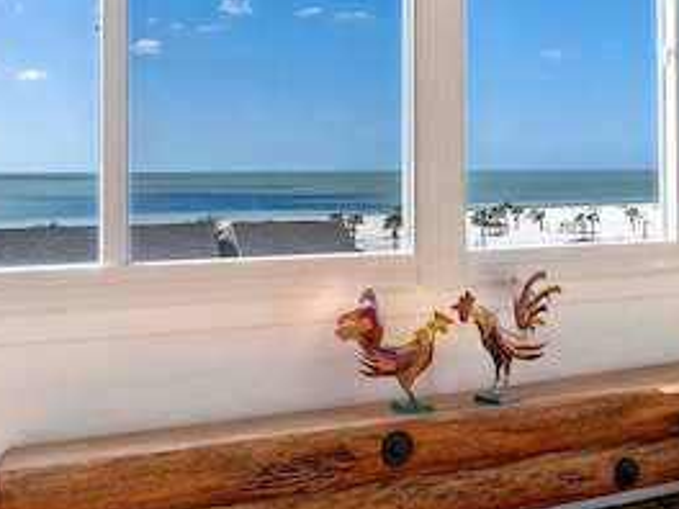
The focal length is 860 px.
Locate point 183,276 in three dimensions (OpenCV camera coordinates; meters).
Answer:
(-0.46, 0.06, 2.72)

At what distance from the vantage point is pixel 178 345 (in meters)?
2.72

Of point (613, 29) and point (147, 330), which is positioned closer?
point (147, 330)

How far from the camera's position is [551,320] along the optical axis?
10.1 ft

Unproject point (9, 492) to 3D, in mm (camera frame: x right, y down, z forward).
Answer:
(-777, 558, 2282)

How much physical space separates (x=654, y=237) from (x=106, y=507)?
212 centimetres

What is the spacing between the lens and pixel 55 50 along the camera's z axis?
2618mm

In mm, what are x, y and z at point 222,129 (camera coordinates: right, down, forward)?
(-360, -403, 2780)

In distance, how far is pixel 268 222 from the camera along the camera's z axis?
9.32 feet

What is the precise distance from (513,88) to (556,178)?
38 cm

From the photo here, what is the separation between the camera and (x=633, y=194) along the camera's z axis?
323 cm

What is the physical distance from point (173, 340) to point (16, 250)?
1.67ft

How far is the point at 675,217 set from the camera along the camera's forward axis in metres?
3.24

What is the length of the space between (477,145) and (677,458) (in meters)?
1.26

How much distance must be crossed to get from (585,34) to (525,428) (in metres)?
1.49

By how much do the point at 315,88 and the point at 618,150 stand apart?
122 cm

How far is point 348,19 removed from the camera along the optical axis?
9.36 feet

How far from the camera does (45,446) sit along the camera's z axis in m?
2.55

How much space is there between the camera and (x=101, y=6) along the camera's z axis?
2.62m

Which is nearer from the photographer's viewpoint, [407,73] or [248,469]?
[248,469]
